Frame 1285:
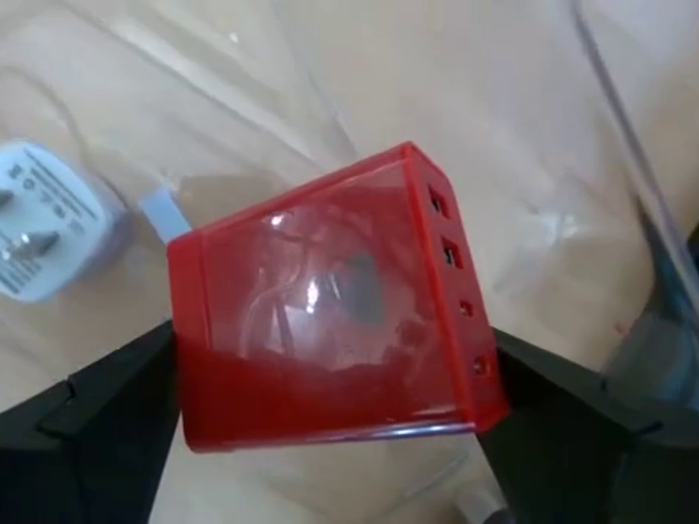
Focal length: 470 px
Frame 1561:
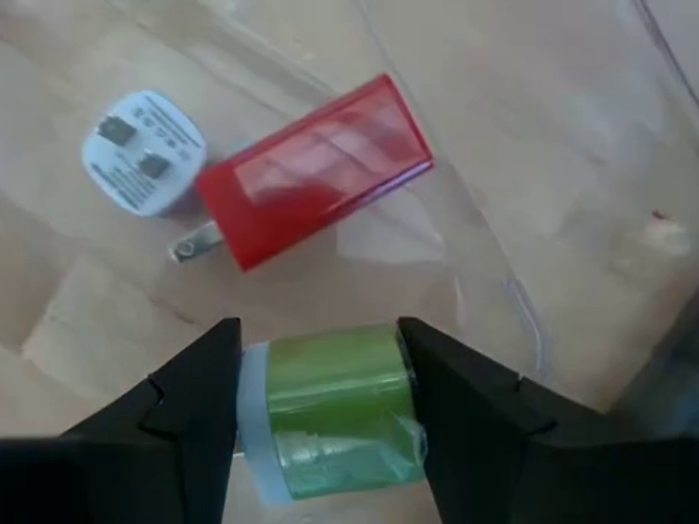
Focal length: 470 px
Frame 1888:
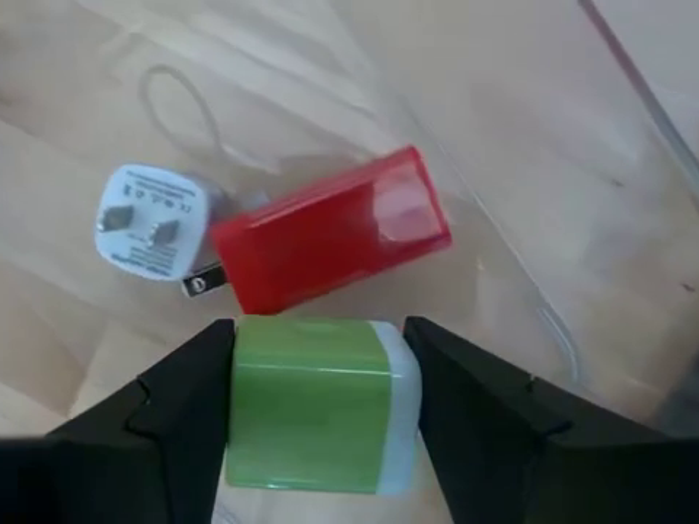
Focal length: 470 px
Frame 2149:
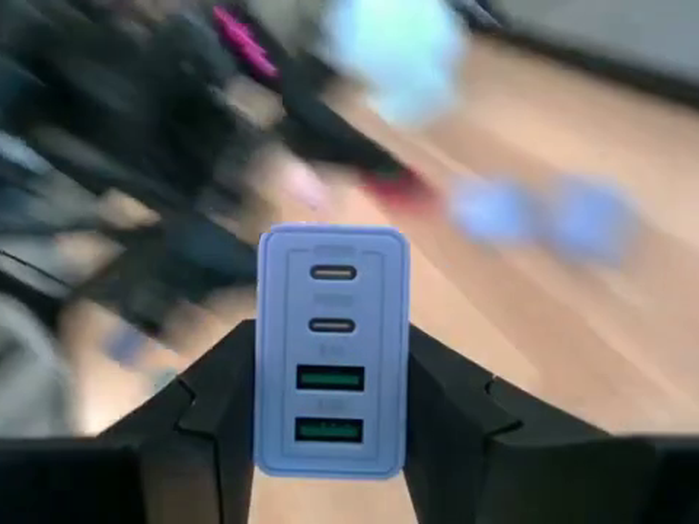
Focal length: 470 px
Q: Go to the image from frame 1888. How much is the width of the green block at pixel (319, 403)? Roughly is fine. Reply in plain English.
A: Somewhere near 4 cm.
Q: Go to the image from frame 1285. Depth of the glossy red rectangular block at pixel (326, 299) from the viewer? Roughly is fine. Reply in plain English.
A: Around 8 cm.
